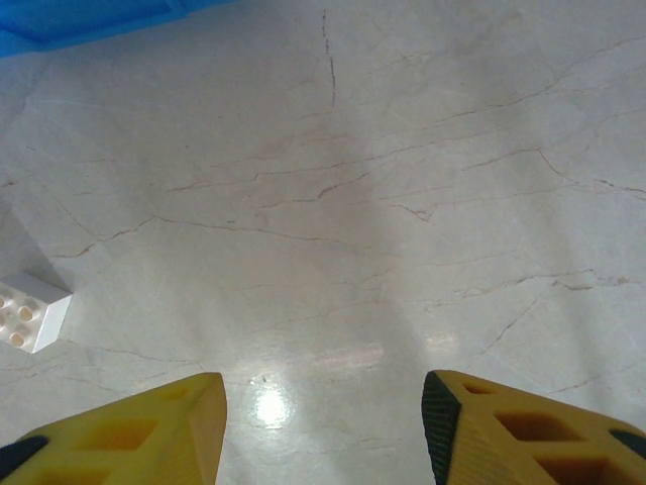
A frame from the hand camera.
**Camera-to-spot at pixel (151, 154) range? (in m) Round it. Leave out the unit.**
0.21

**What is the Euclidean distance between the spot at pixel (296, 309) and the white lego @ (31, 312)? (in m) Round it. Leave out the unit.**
0.14

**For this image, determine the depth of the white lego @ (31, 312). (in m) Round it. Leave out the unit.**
0.20

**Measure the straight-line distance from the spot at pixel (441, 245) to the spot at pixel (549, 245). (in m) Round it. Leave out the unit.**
0.06

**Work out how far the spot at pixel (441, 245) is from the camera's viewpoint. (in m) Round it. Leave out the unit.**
0.21

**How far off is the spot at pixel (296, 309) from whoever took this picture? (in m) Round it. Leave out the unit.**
0.22

